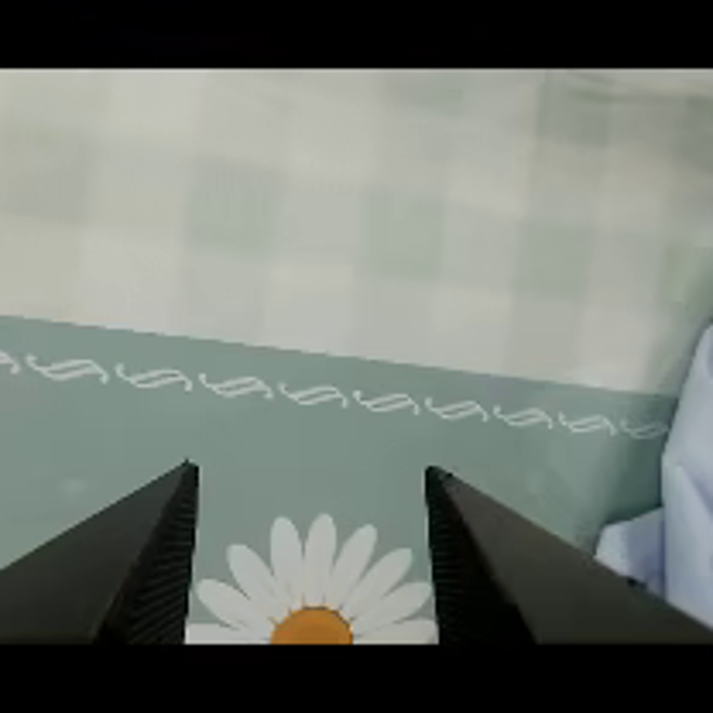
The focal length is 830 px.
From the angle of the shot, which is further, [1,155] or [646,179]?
[646,179]

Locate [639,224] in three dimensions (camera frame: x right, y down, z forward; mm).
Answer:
(137, -64, 406)

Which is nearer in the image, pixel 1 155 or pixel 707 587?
pixel 1 155

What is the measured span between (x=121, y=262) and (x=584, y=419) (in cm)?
22.4

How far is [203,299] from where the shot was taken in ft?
1.122

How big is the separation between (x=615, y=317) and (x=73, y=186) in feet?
0.832

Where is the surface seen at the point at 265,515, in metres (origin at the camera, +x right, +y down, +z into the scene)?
(-0.039, 0.068, 0.348)

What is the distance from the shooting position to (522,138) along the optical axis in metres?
0.387

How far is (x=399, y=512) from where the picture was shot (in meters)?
0.366

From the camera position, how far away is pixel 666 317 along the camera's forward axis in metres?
0.410

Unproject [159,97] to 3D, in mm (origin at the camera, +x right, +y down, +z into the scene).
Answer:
(-81, -106, 337)

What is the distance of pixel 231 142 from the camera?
0.346m

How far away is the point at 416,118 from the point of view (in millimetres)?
371

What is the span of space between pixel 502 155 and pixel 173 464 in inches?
8.01

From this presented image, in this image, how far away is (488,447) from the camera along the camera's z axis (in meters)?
0.380

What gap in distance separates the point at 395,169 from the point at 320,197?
3.7 centimetres

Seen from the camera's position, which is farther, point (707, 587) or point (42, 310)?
point (707, 587)

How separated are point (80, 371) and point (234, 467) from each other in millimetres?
74

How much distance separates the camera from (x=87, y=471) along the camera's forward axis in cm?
32.6

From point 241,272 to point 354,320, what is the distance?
5.4 centimetres

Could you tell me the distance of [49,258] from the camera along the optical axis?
323 millimetres
